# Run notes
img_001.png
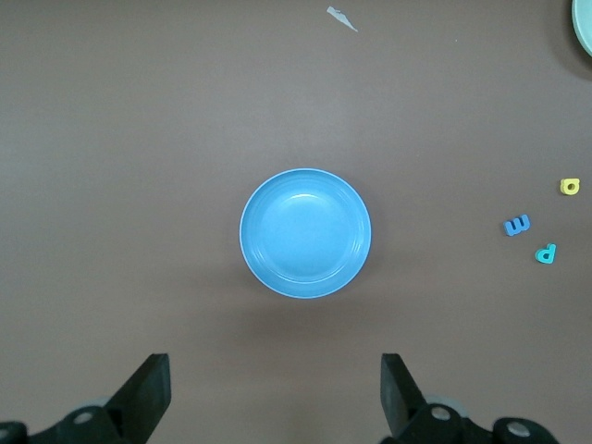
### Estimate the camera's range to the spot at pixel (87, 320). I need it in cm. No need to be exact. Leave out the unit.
58

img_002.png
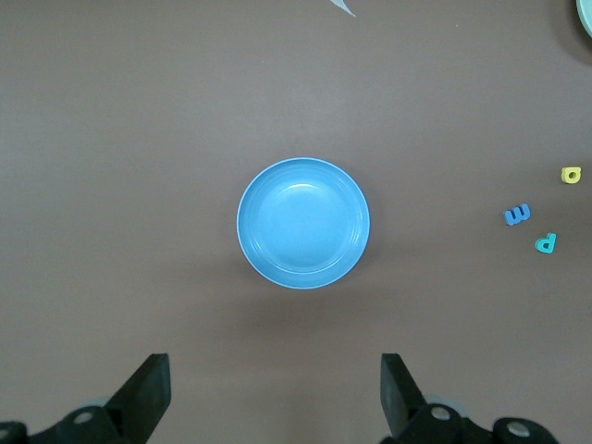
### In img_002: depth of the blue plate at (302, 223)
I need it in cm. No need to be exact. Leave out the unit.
55

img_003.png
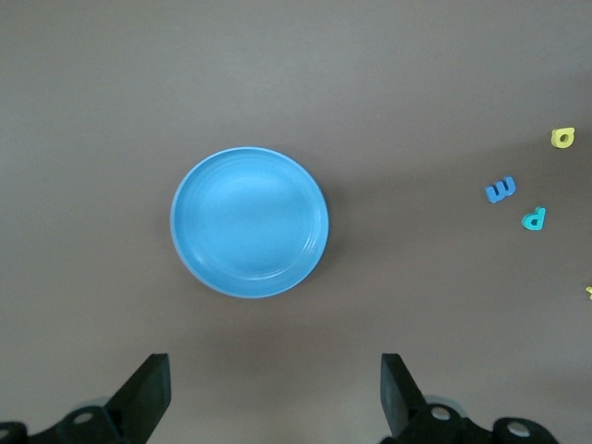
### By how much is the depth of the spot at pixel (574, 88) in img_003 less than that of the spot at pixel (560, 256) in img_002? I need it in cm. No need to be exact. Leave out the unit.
12

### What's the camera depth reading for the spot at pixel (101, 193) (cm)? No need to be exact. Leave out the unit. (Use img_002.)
55

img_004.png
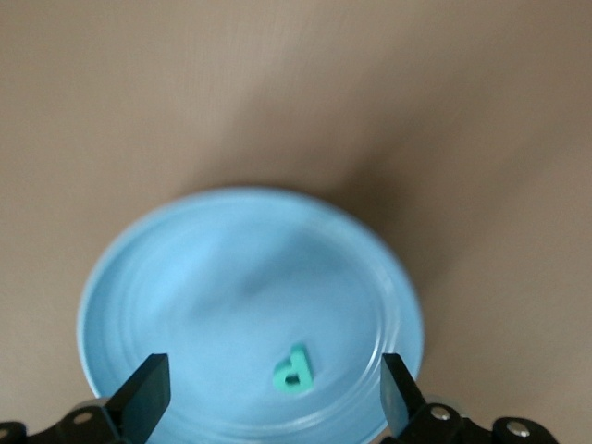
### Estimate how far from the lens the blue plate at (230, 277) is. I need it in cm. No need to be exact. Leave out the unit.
21

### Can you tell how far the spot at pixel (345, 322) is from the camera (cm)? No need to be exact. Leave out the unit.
22

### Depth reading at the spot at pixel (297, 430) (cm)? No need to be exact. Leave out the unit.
24

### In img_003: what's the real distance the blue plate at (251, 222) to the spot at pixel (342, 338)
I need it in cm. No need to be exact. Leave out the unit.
22

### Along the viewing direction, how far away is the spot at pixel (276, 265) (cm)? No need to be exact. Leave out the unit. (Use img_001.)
56

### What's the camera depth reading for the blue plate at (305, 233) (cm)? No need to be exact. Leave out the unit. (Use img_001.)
56

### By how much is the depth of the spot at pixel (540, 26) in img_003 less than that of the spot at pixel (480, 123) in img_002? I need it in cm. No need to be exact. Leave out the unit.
11

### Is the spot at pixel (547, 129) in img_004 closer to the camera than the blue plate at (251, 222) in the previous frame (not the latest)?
Yes.

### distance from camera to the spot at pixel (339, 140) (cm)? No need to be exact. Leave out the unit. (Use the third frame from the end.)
54

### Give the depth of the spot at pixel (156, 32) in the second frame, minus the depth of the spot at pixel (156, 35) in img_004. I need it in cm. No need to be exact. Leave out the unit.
34

